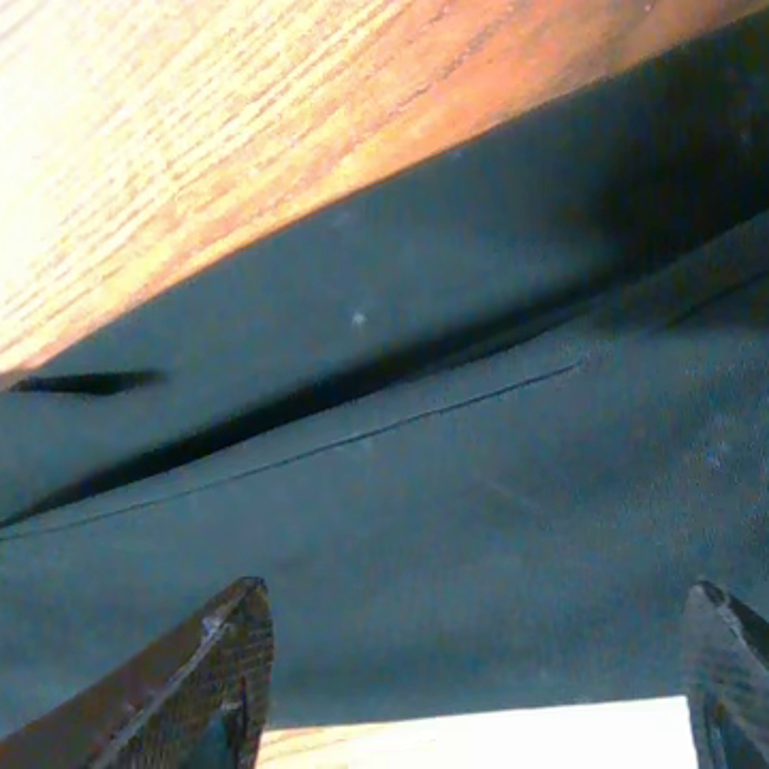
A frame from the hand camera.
Along where the gripper points, the separation between its tips and the flat cloth at pixel <550, 451> is 11.2 centimetres.
Relative to the end effector, the flat cloth at pixel <550, 451> falls on the right.
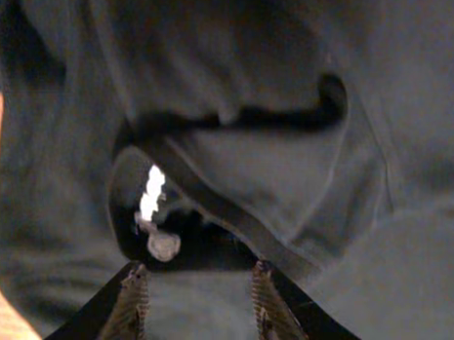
Along where the gripper points, the separation between its tips and the collar at pixel <218, 200> is 7.5 centimetres.
Relative to the end effector, the collar at pixel <218, 200> falls on the right.
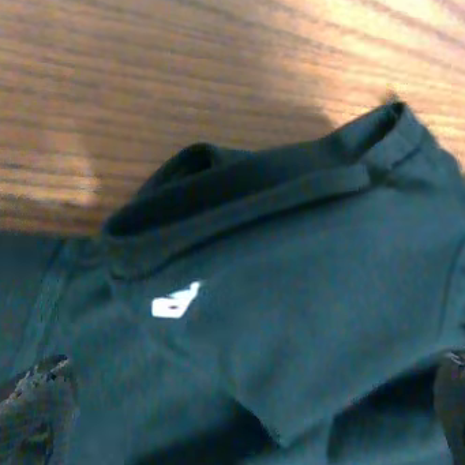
Along where the gripper points, the separation between its tips and the fabric at pixel <255, 370> is 5.2 centimetres.
Relative to the end effector, the small white label at pixel <176, 302> falls on the left.
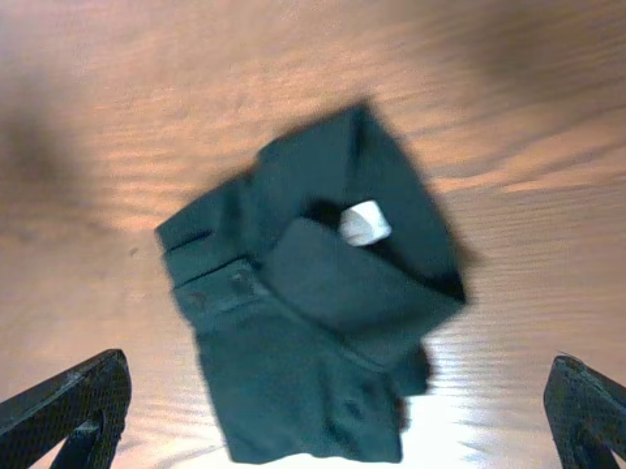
Along where the gripper points, the separation between its tips and the clothes at pixel <317, 300> is 15.9 centimetres.
Relative to the end effector, the clothes at pixel <317, 300> falls on the left.
